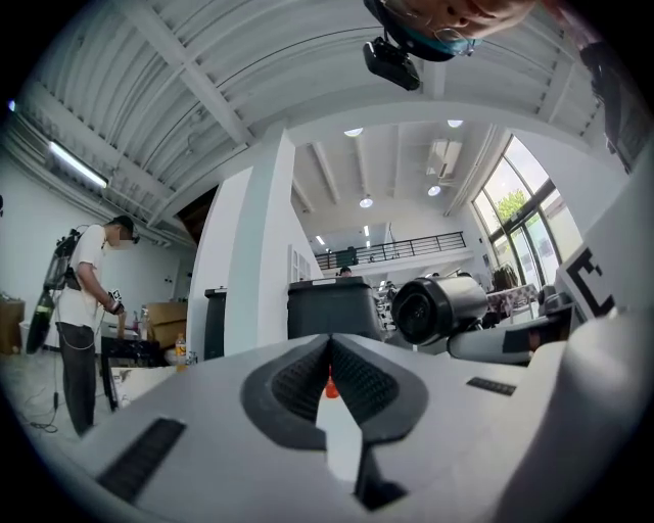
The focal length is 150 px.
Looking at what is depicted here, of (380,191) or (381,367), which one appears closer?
(381,367)

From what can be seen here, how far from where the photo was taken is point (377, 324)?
2.630 feet

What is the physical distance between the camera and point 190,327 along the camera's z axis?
0.96 m

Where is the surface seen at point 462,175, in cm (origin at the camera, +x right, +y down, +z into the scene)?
(464.7, -299.8, 395.0)

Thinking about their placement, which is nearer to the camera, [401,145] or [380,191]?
[401,145]

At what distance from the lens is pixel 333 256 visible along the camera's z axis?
6601mm

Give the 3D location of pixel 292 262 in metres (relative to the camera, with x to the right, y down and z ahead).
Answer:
(-0.527, 0.016, 2.202)

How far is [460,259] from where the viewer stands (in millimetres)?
5015

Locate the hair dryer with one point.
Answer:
(440, 305)

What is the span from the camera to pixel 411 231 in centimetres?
584.2

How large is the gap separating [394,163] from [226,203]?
211.17 inches

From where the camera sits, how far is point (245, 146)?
120.6cm

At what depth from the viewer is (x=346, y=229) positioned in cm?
639.7

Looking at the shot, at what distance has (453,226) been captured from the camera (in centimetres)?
536.4

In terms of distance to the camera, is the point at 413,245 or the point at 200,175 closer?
the point at 200,175

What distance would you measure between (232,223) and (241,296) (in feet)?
4.11

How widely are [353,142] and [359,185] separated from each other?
1844 millimetres

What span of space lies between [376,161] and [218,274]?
545.9 centimetres
